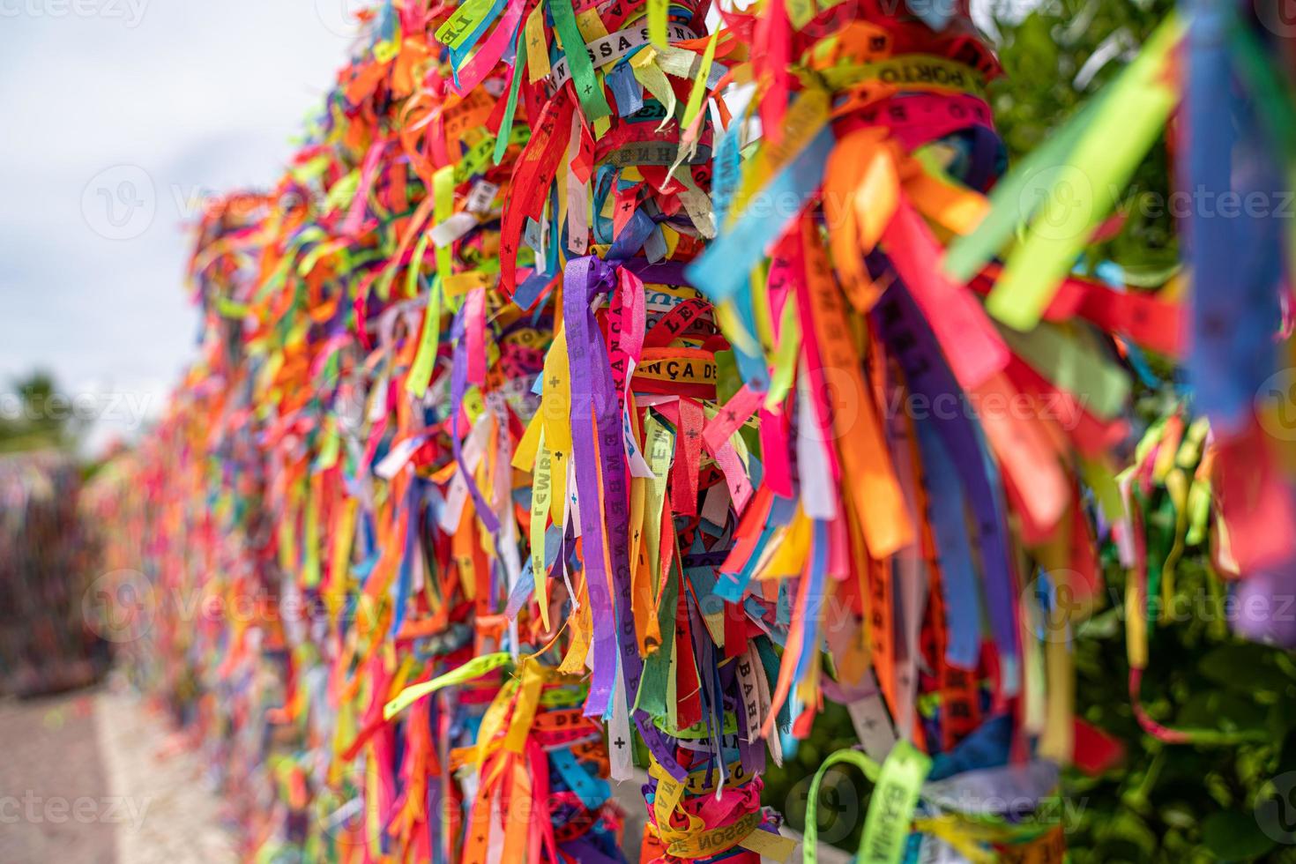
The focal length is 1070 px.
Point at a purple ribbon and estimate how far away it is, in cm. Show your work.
Pixel: (614, 502)
Edge pixels: (578, 261), (675, 778)
Apparent size = sqrt((675 - 578)**2 + (778 - 261)**2) = 526 px
Real size ~ 24.0 cm
Depth = focal length * real size / apparent size = 1070 * 24.0 / 526 = 48.8 cm
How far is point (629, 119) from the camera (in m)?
0.50
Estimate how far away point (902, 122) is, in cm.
35.9
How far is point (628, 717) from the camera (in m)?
0.48
